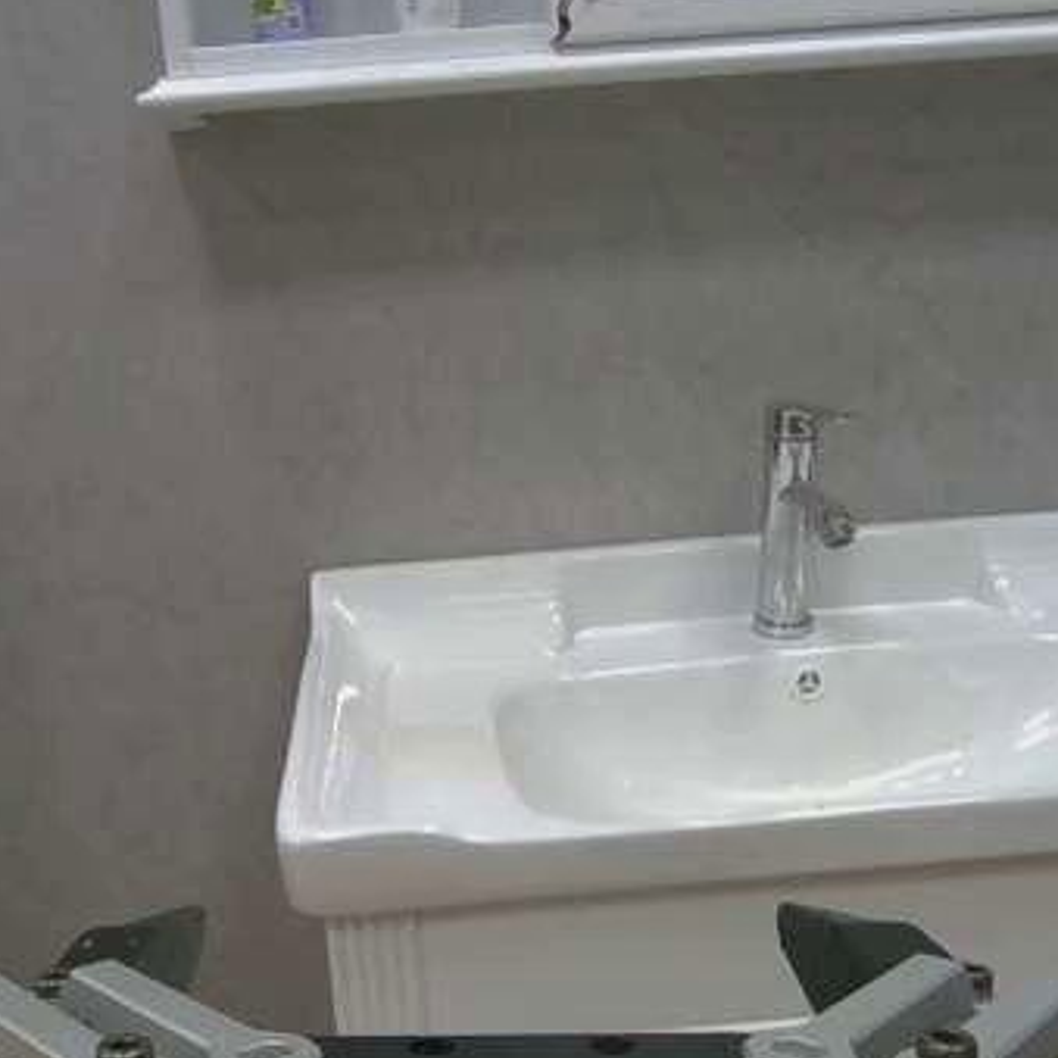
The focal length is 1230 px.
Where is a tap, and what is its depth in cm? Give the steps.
Position in the image: (803, 513)
Edge pixels: (800, 633), (817, 406)
Apparent size = sqrt((817 - 800)^2 + (633 - 406)^2) = 228 px
True size: about 19.0 cm
Depth = focal length * true size / apparent size = 1230 * 19.0 / 228 = 102.5 cm
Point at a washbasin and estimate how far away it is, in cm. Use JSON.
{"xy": [532, 725], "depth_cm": 96.4}
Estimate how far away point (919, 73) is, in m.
0.968
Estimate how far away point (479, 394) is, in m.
1.029
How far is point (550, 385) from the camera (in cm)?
103.0
